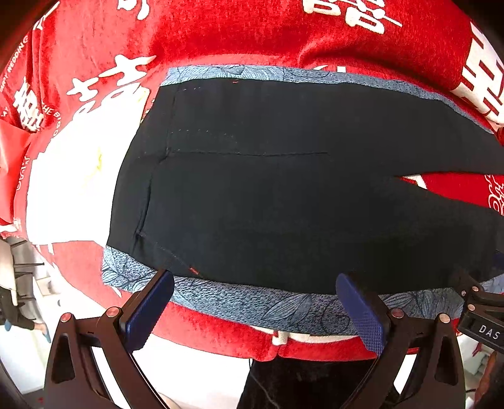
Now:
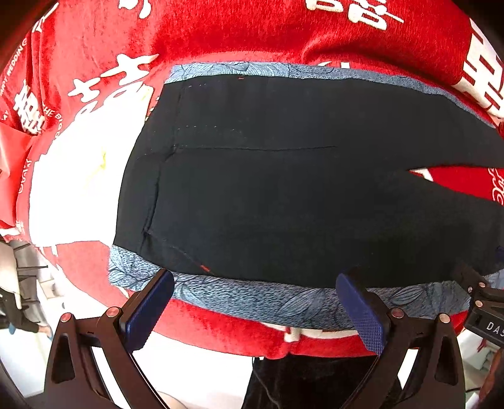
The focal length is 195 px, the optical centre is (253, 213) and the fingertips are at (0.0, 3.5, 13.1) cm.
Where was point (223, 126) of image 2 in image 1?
[217, 130]
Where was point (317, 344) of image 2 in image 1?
[305, 348]
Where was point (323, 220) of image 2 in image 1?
[315, 226]
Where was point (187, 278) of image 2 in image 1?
[177, 280]
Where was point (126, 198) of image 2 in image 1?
[120, 199]
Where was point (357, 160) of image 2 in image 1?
[351, 165]
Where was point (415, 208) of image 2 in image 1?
[410, 213]
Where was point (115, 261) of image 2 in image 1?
[108, 262]
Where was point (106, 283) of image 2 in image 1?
[100, 282]
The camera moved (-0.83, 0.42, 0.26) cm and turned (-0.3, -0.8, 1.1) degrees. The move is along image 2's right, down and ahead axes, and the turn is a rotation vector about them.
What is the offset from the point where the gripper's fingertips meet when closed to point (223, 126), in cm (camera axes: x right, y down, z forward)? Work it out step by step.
Match in image 1: (217, 130)
Lens distortion: small
Corrected for the turn = (217, 130) rotated by (0.3, 0.8, -1.1) degrees = (218, 130)
Parallax in x = 218 - 223 = -5 px, too small to triangulate
Depth ≈ 21.8 cm
Right of the camera ≈ -3.7 cm
Down from the camera ≈ -10.5 cm
From the fingertips = (right, down, depth) - fingertips = (-3.7, -10.5, 21.8) - (0.0, 3.5, 13.1) = (-3.7, -14.0, 8.7) cm
Would closing now pinch that exact spot? no
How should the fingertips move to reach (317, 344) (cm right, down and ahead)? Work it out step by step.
Match in image 1: (305, 348)
Lens distortion: too large to triangulate
Depth ≈ 19.6 cm
Right of the camera ≈ 8.2 cm
Down from the camera ≈ 16.7 cm
From the fingertips = (right, down, depth) - fingertips = (8.2, 16.7, 19.6) - (0.0, 3.5, 13.1) = (8.2, 13.2, 6.5) cm
Would closing now pinch that exact spot? no
